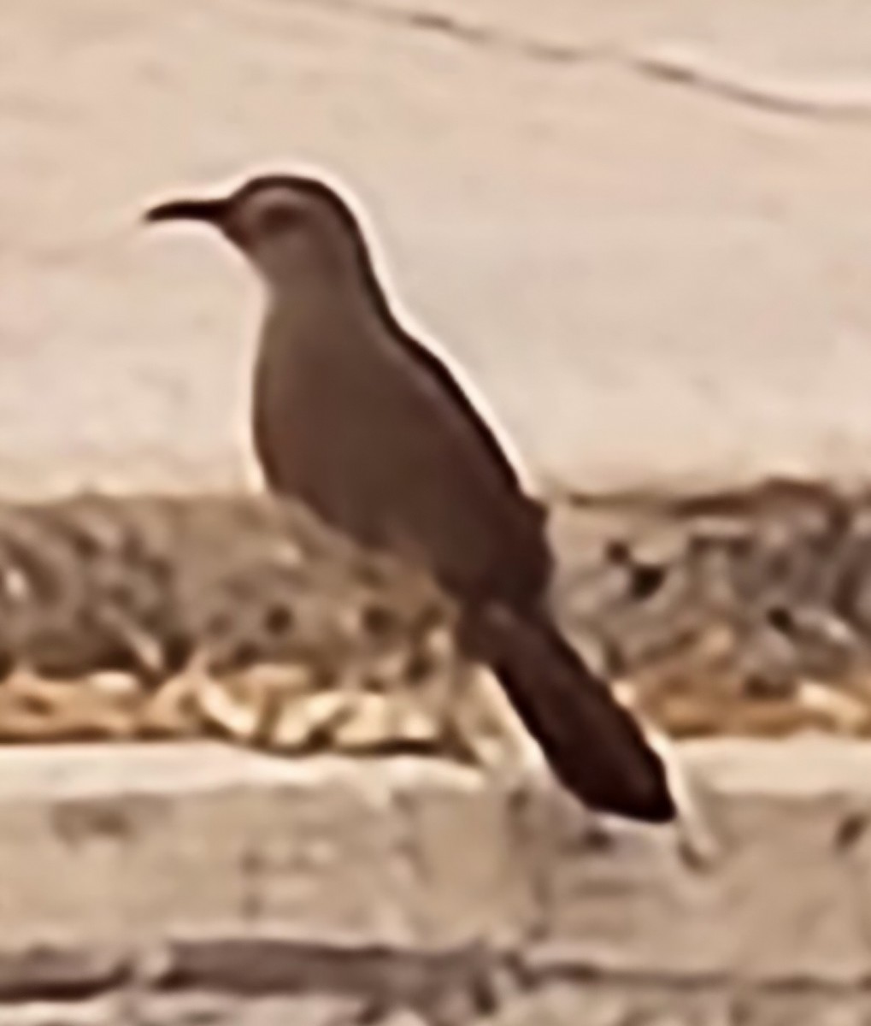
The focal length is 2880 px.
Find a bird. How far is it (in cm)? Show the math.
Location: (416, 470)
Opposite edges: (232, 193), (642, 819)
Span in the image = √((642 − 232)² + (819 − 193)²) = 748 px
Physical span ≈ 24.0 cm
Depth = focal length × physical span / span in the image = 2880 × 24.0 / 748 = 92.4 cm
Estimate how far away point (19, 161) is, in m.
0.928
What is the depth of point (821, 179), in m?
0.939
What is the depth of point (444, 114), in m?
0.931
